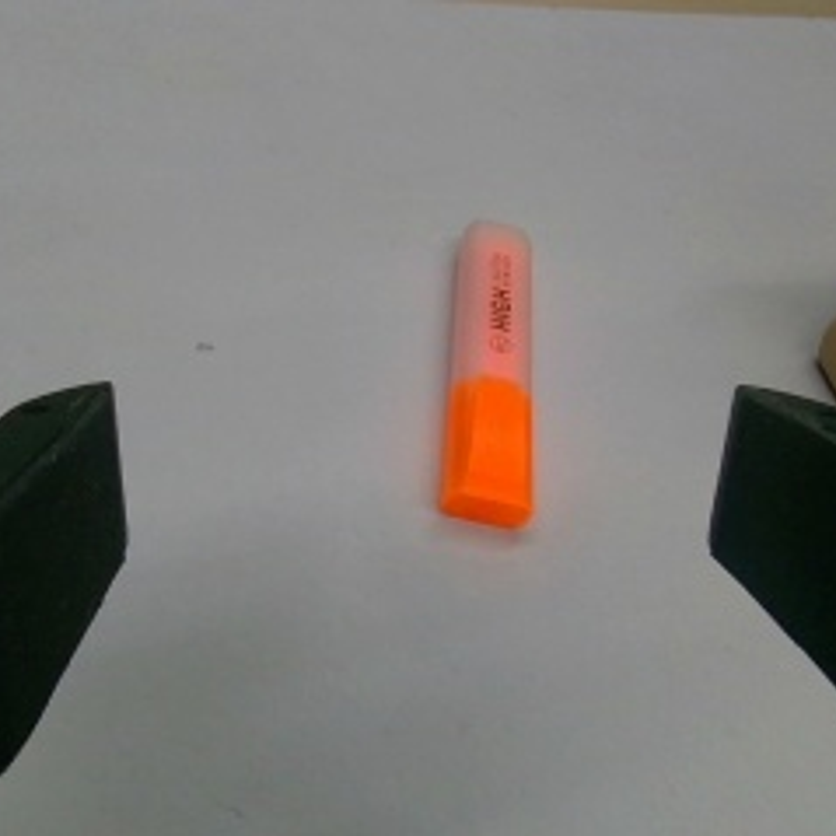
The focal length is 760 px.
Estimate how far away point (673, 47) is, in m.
0.435
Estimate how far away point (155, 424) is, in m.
0.205
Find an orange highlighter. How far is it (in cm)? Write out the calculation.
Pixel: (491, 411)
Endpoints: (452, 374), (529, 374)
Size in pixels = 529 − 452 = 77 px
True size ≈ 2.3 cm
Distance = focal length × true size / size in pixels = 760 × 2.3 / 77 = 22.7 cm
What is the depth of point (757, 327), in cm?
28.6
